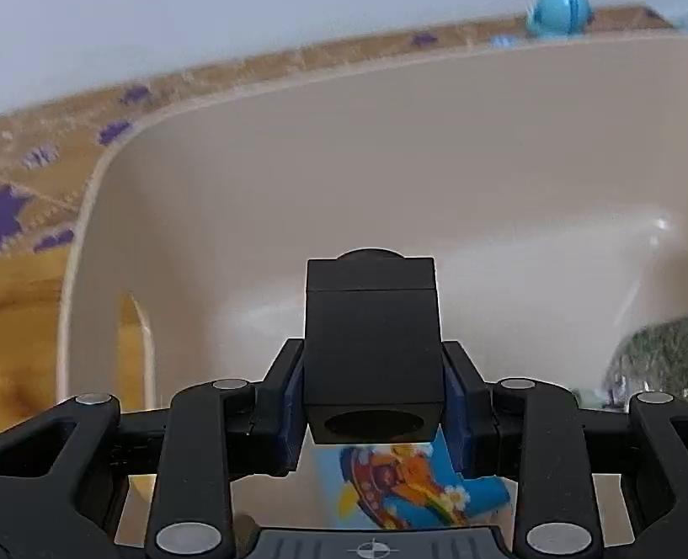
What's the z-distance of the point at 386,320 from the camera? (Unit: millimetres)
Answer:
About 141 mm.
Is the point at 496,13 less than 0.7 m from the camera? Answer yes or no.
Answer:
Yes
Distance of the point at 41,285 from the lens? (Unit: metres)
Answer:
Close to 0.342 m.
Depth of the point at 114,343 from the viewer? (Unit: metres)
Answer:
Estimated at 0.192 m.
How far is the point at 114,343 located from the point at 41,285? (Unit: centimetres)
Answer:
Straight line: 18.5 cm.
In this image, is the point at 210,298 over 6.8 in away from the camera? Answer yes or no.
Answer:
Yes
